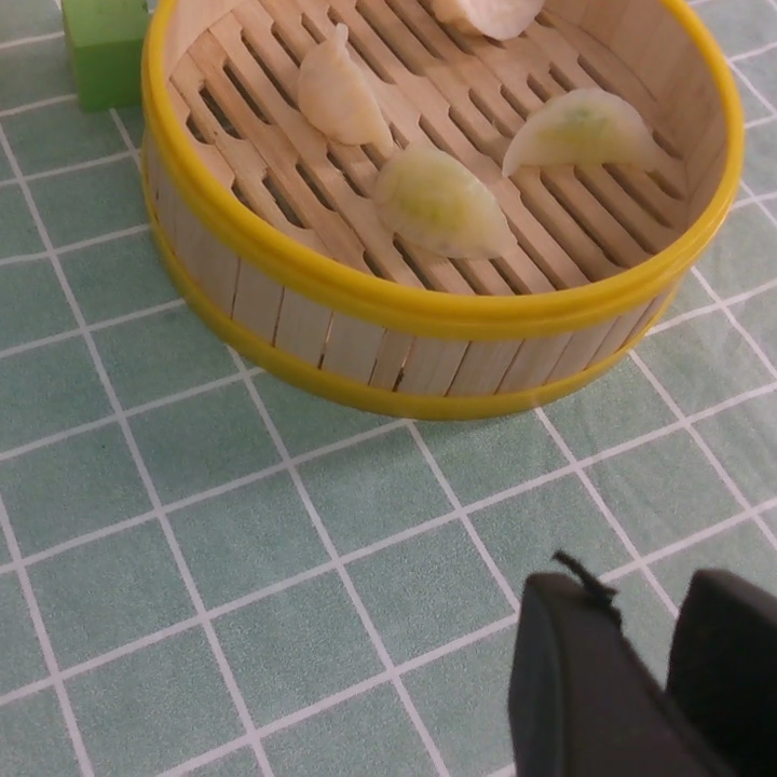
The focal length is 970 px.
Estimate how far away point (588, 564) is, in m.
0.331
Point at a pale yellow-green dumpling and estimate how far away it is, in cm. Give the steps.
Pixel: (435, 203)
Edges: (382, 167), (506, 250)
Size in pixels = sqrt((506 - 382)^2 + (250 - 167)^2) = 149 px
True size ≈ 5.5 cm
Distance from the camera = focal length * true size / size in pixels = 970 * 5.5 / 149 = 35.8 cm
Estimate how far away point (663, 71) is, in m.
0.403
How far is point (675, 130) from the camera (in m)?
0.399
